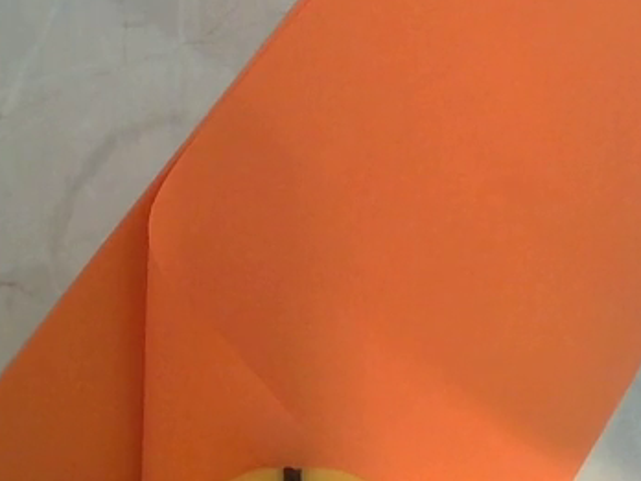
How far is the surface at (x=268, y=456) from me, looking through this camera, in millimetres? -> about 91 millimetres
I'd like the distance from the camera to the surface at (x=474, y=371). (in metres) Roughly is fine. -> about 0.11 metres
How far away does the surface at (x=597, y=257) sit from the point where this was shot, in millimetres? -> about 125 millimetres
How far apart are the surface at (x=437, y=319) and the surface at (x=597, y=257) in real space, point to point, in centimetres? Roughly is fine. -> about 4 centimetres
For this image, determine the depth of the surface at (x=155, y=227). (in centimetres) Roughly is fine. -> about 8 centimetres
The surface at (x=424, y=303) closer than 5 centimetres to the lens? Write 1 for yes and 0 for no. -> 0
